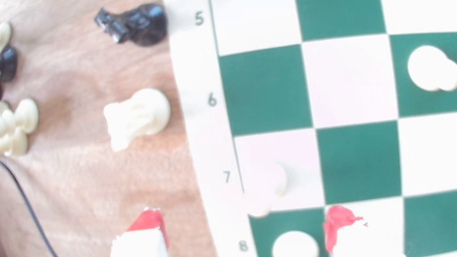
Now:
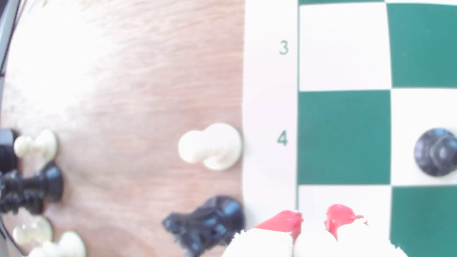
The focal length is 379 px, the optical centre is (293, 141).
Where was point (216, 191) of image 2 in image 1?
[139, 2]
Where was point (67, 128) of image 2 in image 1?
[18, 11]
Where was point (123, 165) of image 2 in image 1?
[64, 15]
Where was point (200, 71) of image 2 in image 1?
out of view
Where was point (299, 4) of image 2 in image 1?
out of view
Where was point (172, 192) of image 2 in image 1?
hidden
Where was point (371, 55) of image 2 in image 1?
out of view
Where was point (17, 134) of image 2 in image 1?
out of view
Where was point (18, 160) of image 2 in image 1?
out of view
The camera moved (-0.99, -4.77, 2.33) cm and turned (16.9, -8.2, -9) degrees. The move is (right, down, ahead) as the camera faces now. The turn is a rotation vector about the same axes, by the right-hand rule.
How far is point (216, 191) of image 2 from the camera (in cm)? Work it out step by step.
Match in image 1: (139, 2)
Lens distortion: too large to triangulate
Depth by eye: about 15.6 cm
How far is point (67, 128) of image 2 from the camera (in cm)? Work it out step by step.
Match in image 1: (18, 11)
Lens distortion: too large to triangulate
Depth by eye: about 17.9 cm
